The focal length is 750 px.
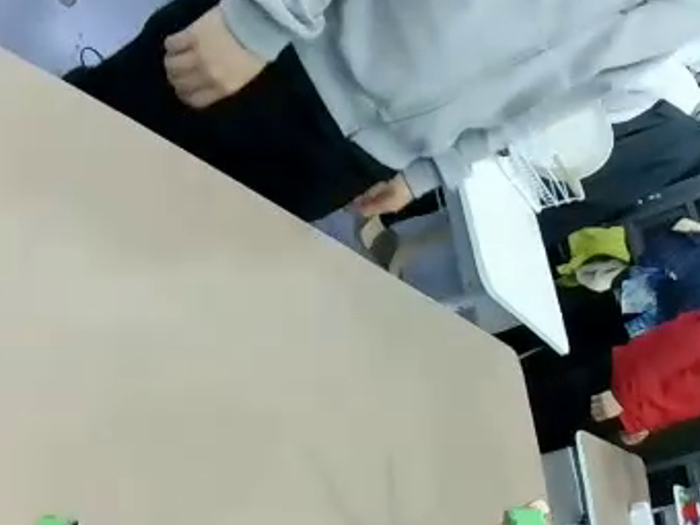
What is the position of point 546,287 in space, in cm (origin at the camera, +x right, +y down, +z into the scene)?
(48.3, 5.5, 179.3)

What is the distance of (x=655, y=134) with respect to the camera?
9.077ft

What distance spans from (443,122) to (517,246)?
929 mm

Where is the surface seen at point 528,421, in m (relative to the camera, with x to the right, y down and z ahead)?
(0.311, 0.268, 1.248)

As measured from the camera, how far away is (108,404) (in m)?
0.451

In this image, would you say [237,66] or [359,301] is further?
[359,301]

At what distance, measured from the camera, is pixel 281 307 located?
2.212ft

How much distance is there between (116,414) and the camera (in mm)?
454

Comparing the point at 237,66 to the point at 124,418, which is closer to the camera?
the point at 124,418

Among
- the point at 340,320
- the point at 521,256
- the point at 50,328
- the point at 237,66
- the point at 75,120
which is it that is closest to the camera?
the point at 50,328

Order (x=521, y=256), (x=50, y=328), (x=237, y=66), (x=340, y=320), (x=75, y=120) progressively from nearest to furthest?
(x=50, y=328)
(x=75, y=120)
(x=237, y=66)
(x=340, y=320)
(x=521, y=256)

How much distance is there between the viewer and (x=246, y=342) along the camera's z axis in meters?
0.608

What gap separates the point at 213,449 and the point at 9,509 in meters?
0.186

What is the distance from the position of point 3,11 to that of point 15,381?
159.4cm

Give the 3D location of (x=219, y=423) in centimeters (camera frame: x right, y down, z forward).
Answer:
(-9.6, 11.9, 54.0)

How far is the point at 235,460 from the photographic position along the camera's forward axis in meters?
0.541

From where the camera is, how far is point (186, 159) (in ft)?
2.039

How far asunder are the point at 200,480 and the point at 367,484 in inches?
9.40

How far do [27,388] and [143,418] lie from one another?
9.4 cm

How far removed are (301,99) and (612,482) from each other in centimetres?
195.8

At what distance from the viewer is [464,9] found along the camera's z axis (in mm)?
664

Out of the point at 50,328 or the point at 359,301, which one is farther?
the point at 359,301

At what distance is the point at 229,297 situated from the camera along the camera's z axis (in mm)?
611
